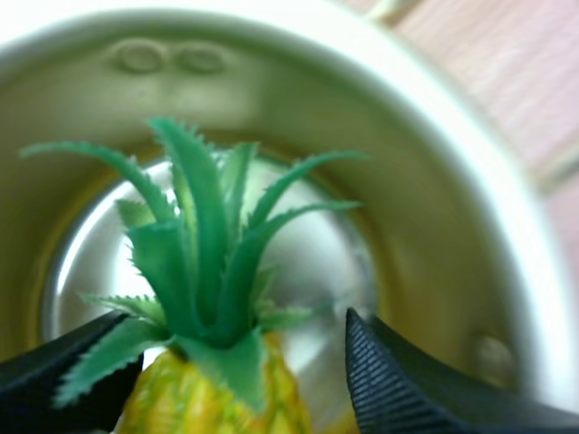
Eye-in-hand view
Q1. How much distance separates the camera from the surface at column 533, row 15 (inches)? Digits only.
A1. 6.4

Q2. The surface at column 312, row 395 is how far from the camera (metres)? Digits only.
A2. 0.147

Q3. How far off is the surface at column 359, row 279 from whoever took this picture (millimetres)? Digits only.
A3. 151

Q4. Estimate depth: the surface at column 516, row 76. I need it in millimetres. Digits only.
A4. 161

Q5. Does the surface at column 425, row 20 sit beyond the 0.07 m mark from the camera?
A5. Yes

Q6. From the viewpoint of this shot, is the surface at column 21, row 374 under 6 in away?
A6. Yes

